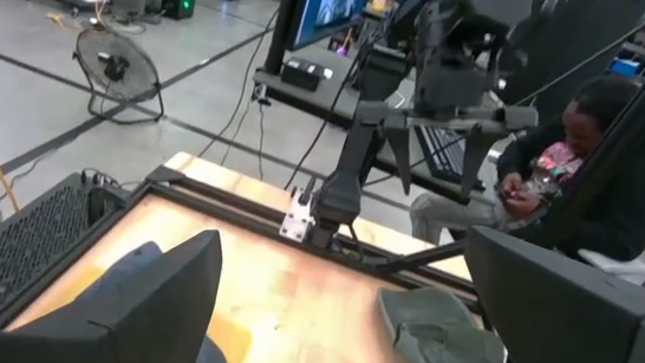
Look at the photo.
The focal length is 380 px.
(1) the camera and the point at x=445, y=234 more than 10 ft apart? Return a boolean.
Solution: False
(2) Estimate the camera's range to the point at x=457, y=303. Use feet. Roughly is fine. Number only.
Solution: 2
(3) Quick one: depth of the point at x=581, y=96? Use feet. Roughly is fine. Number only.
Solution: 4
(4) The point at x=216, y=155 from the point at x=59, y=75, distance? Use feet. Roughly is fine. Number only.
Solution: 5
(5) camera to the point at x=216, y=155 distance pls
Use feet. Roughly is fine. Number only.
Solution: 9
(6) The point at x=59, y=75 and the point at x=46, y=267: which of them is farther from the lens?
Solution: point at x=59, y=75
(7) How far from the camera would you say the point at x=148, y=107 is? Use feet. Roughly is fine. Number only.
Solution: 10
